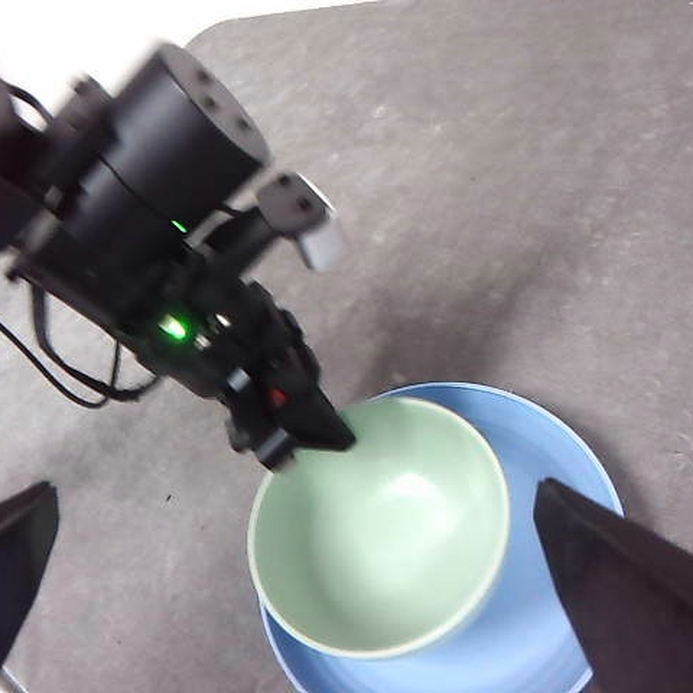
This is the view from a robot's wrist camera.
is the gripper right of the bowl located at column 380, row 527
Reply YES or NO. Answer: NO
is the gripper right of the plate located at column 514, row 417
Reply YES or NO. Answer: NO
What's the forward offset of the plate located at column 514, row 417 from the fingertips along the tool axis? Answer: 233 millimetres forward.
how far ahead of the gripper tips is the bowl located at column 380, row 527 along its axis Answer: The bowl located at column 380, row 527 is 199 millimetres ahead.
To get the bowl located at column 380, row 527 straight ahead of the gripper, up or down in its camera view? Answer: In the picture, down.
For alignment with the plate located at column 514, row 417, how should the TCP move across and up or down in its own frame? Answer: It's 126 millimetres right and 104 millimetres down.
